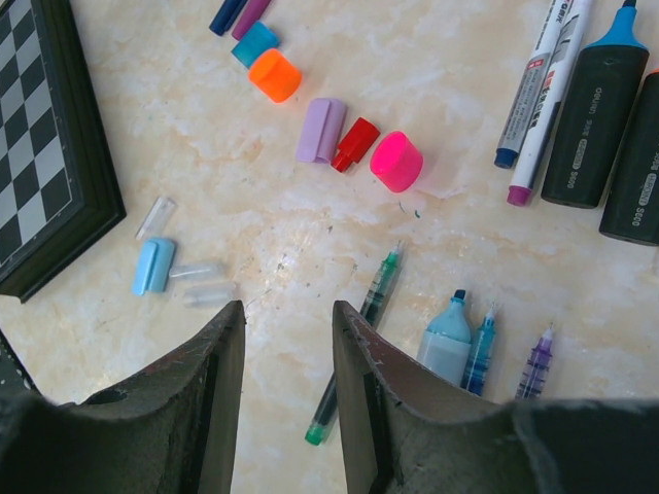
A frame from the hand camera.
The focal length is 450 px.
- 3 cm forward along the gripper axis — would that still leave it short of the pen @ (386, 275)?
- Yes
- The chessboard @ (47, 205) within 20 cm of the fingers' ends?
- No
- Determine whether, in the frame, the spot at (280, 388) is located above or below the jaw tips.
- In the frame, the spot at (280, 388) is below the jaw tips.
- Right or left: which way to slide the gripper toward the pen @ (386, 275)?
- Right, that's it.
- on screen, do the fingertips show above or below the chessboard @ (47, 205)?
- The fingertips appear below the chessboard @ (47, 205) in the photo.
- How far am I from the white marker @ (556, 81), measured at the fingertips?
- Approximately 17.9 cm.
